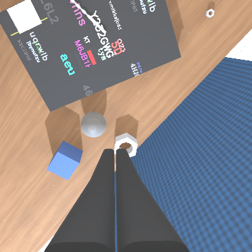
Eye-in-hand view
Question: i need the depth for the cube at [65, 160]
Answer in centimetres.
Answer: roughly 34.2 centimetres

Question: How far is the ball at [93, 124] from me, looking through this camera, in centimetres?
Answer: roughly 32.0 centimetres

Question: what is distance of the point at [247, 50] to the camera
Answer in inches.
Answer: roughly 42.9 inches

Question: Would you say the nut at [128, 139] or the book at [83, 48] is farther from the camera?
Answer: the nut

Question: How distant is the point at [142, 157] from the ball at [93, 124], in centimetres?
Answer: roughly 81.7 centimetres

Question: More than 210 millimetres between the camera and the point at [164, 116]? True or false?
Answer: true

